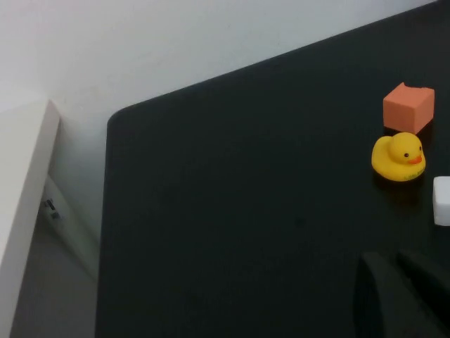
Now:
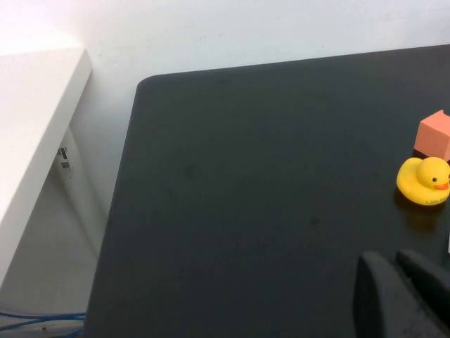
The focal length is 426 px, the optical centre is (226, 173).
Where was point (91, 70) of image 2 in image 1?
[60, 118]
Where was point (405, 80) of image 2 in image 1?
[364, 60]
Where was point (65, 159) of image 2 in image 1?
[53, 210]
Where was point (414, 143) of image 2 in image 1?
[383, 120]
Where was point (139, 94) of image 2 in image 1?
[110, 133]
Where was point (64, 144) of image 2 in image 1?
[48, 196]
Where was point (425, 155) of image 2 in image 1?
[395, 131]
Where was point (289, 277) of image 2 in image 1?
[285, 284]
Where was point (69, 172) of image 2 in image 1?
[60, 222]
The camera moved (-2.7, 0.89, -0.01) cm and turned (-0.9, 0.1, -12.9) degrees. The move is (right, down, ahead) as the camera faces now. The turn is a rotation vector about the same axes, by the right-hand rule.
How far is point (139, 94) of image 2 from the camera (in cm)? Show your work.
Same point in image 1: (110, 133)
Lens distortion: small
Without the rotation = (110, 133) rotated by (0.9, -0.1, 12.9) degrees = (122, 101)
Shift in x = 122 − 139 = -17 px
Pixels from centre = 122 − 226 = -104 px
Depth = (focal length × move right − pixels from centre × move ahead) / shift = (426 × (-2.7) − (-104) × (-0.01)) / (-17) = (-1150.2 − 1.04) / (-17) = -1151.24 / (-17) = 67.7 cm
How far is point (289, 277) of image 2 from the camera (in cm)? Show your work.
Same point in image 1: (285, 284)
Lens distortion: small
Without the rotation = (285, 284) rotated by (0.9, -0.1, 12.9) degrees = (259, 287)
Shift in x = 259 − 289 = -30 px
Pixels from centre = 259 − 226 = 33 px
Depth = (focal length × move right − pixels from centre × move ahead) / shift = (426 × (-2.7) − 33 × (-0.01)) / (-30) = (-1150.2 − (-0.33)) / (-30) = -1149.87 / (-30) = 38.3 cm
